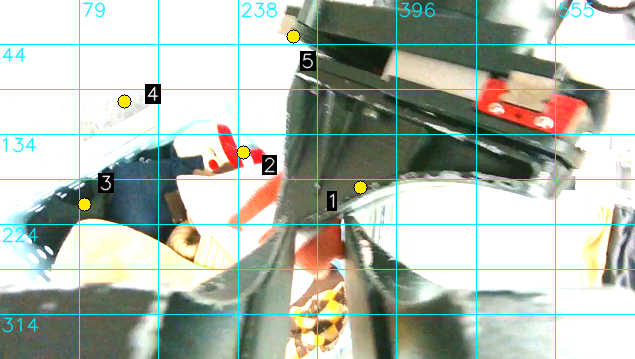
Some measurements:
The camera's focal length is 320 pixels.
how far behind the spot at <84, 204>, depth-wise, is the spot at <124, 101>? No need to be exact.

about 0.08 m

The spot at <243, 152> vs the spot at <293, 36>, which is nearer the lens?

the spot at <293, 36>

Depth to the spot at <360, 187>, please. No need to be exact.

about 0.12 m

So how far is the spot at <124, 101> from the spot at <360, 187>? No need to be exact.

about 0.28 m

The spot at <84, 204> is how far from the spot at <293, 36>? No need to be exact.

about 0.20 m

